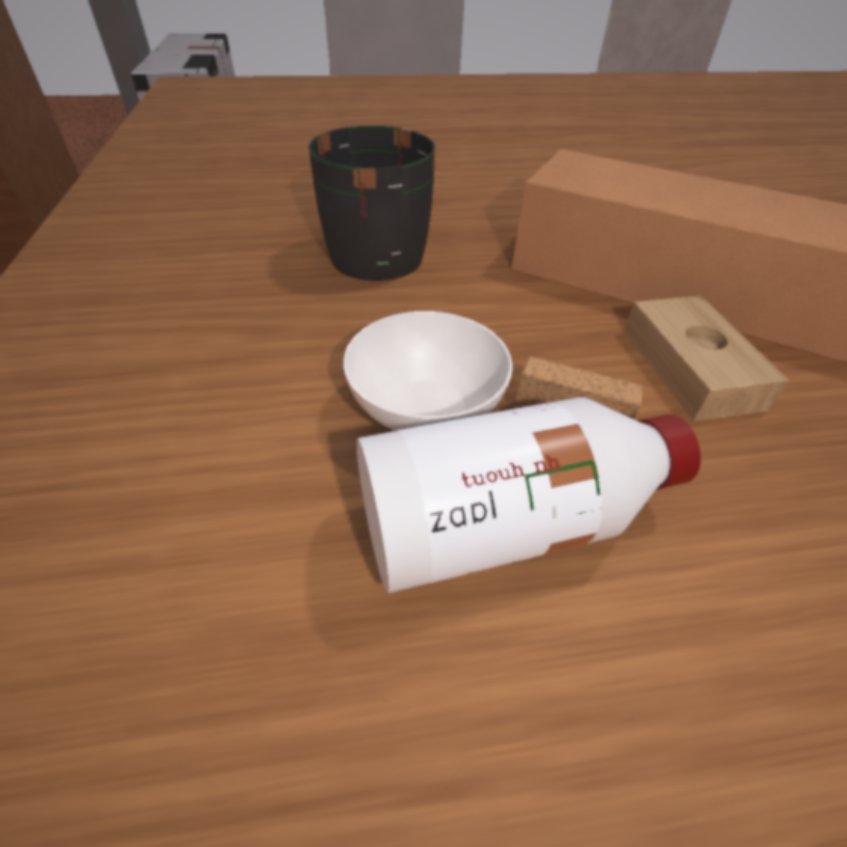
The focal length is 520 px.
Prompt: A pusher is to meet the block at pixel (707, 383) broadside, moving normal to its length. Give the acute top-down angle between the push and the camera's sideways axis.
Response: 13 degrees

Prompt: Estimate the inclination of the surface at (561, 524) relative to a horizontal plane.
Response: 72 degrees

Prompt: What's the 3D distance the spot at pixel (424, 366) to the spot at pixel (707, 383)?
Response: 14.5 cm

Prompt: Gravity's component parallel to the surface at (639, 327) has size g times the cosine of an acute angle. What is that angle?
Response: 0 degrees

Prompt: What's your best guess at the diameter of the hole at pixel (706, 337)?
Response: 2.2 cm

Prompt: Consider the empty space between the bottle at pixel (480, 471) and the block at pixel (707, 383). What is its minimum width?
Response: 5.1 cm

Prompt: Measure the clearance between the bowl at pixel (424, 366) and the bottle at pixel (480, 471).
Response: 0.8 cm

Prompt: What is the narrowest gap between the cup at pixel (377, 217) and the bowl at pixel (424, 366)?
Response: 8.6 cm

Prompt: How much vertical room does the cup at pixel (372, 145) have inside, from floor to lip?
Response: 7.4 cm

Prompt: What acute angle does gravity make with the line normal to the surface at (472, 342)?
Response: 69 degrees

